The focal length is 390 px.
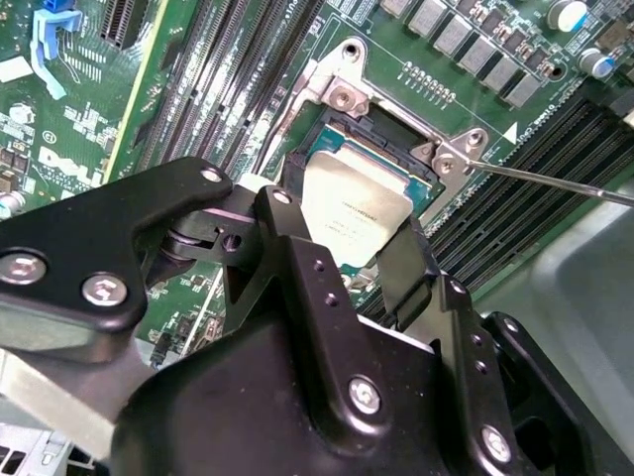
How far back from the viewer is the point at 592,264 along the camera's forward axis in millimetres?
158

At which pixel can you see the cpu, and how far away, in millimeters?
[355,207], 146 millimeters

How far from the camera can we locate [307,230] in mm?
102

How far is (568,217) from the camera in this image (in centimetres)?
16.5

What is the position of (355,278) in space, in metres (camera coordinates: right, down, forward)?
(0.018, 0.020, 0.185)

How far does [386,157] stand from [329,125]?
0.083 ft

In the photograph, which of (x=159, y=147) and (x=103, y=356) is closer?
(x=103, y=356)

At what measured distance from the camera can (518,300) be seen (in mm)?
177

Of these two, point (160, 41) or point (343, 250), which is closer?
point (160, 41)

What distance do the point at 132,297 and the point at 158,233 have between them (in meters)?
0.028

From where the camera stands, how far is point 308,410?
62 millimetres

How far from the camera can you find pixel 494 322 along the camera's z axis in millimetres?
115

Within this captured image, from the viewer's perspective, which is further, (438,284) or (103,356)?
(438,284)

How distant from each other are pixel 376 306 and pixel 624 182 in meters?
0.117

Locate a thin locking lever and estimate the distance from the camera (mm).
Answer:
[555,181], 111 mm

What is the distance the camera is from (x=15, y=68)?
13.7 cm

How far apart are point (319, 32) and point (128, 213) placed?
86 millimetres

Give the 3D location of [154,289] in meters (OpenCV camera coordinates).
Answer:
(-0.083, 0.027, 0.200)

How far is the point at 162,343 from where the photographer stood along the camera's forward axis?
221 millimetres
